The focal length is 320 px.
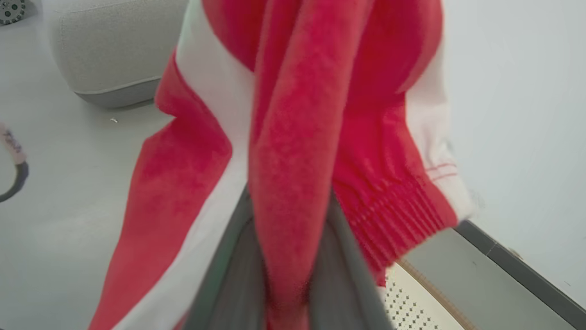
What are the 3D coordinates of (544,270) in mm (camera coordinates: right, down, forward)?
(399, 166, 526)

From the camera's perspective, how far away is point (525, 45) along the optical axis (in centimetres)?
43.4

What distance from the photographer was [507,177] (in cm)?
52.6

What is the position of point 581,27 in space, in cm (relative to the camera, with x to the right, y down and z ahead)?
(35.8, -16.9, 38.5)

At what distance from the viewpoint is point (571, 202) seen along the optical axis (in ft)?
1.536

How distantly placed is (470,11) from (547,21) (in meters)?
0.096

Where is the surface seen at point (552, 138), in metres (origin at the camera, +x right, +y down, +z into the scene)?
(0.367, -0.038, 0.457)

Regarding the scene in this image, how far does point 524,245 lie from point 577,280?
78 mm

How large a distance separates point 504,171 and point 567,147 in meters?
0.092

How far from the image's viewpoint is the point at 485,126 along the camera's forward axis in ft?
1.684

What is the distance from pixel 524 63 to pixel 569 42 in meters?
0.054

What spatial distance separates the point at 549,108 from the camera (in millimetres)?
444

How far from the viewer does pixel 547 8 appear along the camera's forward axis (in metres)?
0.404

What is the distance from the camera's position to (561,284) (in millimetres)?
511

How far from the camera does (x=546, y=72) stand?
0.429 metres

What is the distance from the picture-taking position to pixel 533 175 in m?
0.497
